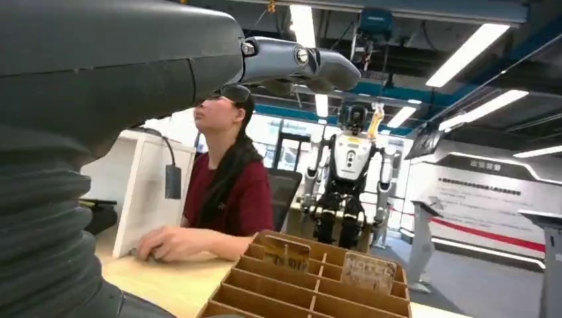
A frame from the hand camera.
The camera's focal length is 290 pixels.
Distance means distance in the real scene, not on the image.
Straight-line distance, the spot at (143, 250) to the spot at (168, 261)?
5.3cm
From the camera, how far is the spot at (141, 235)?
56.9cm
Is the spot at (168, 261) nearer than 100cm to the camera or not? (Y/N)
Y
